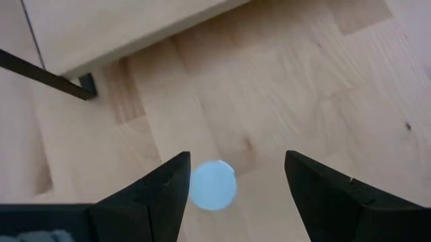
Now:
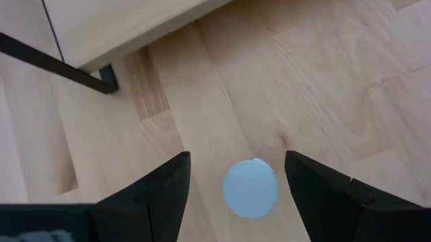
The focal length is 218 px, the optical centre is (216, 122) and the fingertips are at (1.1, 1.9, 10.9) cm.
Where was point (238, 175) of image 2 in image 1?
[204, 174]
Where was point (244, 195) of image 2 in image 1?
[206, 191]
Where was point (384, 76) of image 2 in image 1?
[333, 91]
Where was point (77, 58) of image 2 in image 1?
[58, 67]
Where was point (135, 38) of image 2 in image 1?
[119, 48]
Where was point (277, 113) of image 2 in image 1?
[242, 120]
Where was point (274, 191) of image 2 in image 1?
[234, 188]
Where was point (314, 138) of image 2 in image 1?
[274, 143]
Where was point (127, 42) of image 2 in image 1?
[111, 52]
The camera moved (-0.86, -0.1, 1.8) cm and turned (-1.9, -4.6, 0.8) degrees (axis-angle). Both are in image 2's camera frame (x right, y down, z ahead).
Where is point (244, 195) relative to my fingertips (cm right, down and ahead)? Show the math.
Match in image 1: (206, 191)
Lens distortion: small
Without the rotation = (206, 191) rotated by (1.9, 4.6, -0.8) degrees = (224, 183)
Disparity in x = 224 - 244 = -20 px
Pixels from centre = 224 - 216 = 8 px
Depth = (focal length * move right - pixels from centre * move ahead) / disparity = (218 * (-0.86) - 8 * 1.8) / (-20) = (-187.48 - 14.4) / (-20) = -201.88 / (-20) = 10.1 cm
Right of the camera = (x - centre x) * depth / focal length = (244 - 216) * 10.1 / 218 = 1.3 cm
Down from the camera = (y - centre y) * depth / focal length = (195 - 122) * 10.1 / 218 = 3.4 cm
From the fingertips = (right, down, depth) - fingertips = (1.3, 3.4, 10.1) - (1.1, 1.9, 10.9) = (0.2, 1.5, -0.8) cm
Is that point where the fingertips would close? maybe
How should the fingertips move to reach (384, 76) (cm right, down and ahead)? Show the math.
Match in image 1: (333, 91)
Lens distortion: small
Without the rotation = (333, 91) rotated by (1.9, 4.6, -0.8) degrees = (357, 80)
Disparity in x = 357 - 384 = -27 px
Pixels from centre = 357 - 216 = 141 px
Depth = (focal length * move right - pixels from centre * move ahead) / disparity = (218 * (-0.86) - 141 * 1.8) / (-27) = (-187.48 - 253.8) / (-27) = -441.28 / (-27) = 16.3 cm
Right of the camera ~ 12.7 cm
Down from the camera ~ -3.5 cm
From the fingertips = (right, down, depth) - fingertips = (12.7, -3.5, 16.3) - (1.1, 1.9, 10.9) = (11.6, -5.4, 5.4) cm
Is that point where the fingertips would close? no
